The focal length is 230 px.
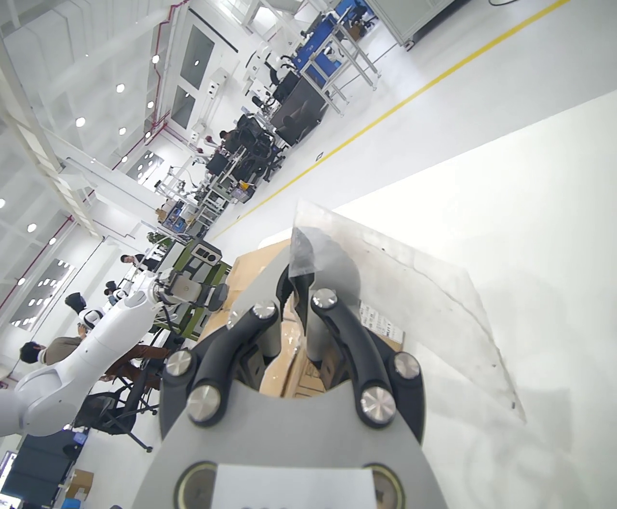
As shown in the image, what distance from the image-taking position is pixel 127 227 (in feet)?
17.769

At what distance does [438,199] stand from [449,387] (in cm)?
27.7

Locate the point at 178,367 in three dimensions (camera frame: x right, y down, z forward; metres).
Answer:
(-0.037, 0.036, 0.067)

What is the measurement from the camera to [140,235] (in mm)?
5470

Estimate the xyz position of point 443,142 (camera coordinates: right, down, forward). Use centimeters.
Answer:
(88.3, -64.3, 138.9)

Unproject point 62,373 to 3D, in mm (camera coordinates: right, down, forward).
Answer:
(-479, 255, 418)

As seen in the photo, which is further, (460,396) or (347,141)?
(347,141)

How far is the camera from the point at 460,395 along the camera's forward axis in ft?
0.743

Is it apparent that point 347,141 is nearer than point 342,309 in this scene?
No

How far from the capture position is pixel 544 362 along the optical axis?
0.614ft

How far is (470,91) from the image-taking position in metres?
1.434

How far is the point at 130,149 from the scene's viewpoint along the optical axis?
5.509 meters

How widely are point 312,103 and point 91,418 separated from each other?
4412 mm

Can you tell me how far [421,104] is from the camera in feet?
5.892

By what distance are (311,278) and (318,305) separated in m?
0.019

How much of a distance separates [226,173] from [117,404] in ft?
11.231

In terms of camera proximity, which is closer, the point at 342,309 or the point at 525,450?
the point at 342,309

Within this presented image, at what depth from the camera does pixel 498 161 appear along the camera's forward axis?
32.0 centimetres

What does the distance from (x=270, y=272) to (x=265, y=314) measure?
1.04 inches

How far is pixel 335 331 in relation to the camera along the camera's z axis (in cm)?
7.6

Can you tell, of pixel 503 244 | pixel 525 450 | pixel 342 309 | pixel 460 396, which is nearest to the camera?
pixel 342 309

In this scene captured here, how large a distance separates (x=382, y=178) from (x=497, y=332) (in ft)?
5.278

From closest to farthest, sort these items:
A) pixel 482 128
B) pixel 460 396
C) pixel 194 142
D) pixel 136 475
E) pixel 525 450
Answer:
pixel 525 450
pixel 460 396
pixel 482 128
pixel 136 475
pixel 194 142
